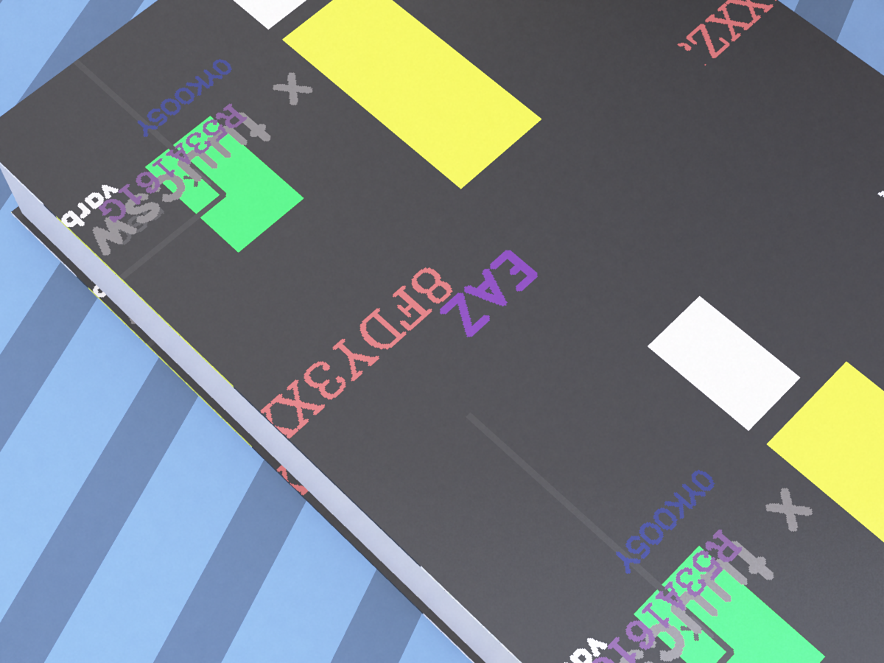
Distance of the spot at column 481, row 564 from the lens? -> Looks like 257 millimetres.
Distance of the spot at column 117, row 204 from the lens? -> Looks like 290 millimetres.
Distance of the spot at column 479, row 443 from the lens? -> Looks like 267 millimetres.
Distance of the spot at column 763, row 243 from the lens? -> Looks like 285 millimetres.
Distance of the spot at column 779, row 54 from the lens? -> Looks like 305 millimetres.
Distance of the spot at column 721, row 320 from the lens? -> Looks like 278 millimetres.
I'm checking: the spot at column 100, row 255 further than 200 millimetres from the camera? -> Yes.
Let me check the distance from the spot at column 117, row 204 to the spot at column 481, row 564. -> Best guess: 100 millimetres.
